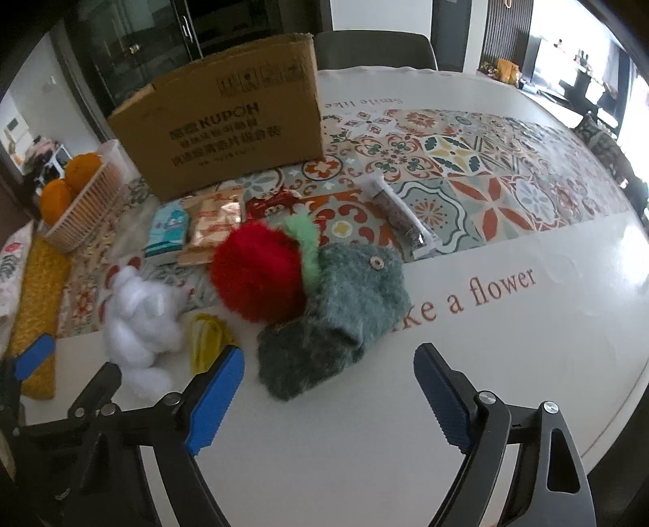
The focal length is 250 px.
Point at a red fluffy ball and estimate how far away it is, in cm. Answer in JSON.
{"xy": [255, 273], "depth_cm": 16.1}
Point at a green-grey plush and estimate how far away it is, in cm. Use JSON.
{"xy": [359, 303], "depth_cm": 14.8}
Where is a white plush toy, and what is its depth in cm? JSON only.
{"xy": [142, 328], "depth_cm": 15.4}
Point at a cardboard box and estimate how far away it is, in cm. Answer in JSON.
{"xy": [239, 110], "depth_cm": 19.9}
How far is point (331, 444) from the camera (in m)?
0.15
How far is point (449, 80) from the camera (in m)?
0.44
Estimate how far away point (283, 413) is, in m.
0.16
